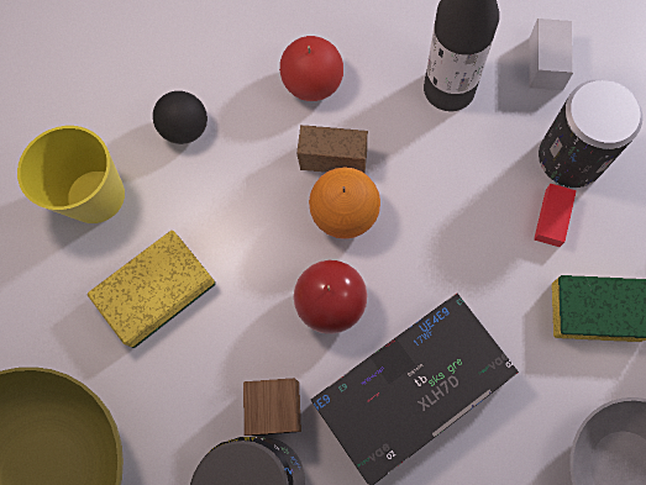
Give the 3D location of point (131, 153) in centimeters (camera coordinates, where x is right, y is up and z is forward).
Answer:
(-21.0, 9.8, 74.4)

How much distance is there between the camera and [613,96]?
0.613 m

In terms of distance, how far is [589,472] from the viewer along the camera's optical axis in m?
0.616

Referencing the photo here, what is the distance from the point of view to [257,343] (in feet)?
2.217

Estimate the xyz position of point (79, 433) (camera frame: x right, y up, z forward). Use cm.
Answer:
(-23.2, -18.3, 65.5)

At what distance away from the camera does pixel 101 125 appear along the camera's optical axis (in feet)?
2.481

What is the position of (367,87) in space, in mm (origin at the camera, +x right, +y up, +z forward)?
(51, 179, 753)

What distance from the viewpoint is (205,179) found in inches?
28.76

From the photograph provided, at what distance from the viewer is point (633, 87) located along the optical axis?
736mm

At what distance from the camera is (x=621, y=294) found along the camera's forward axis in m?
0.637

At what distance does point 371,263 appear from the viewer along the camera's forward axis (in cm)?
69.3

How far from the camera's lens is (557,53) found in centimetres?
71.0
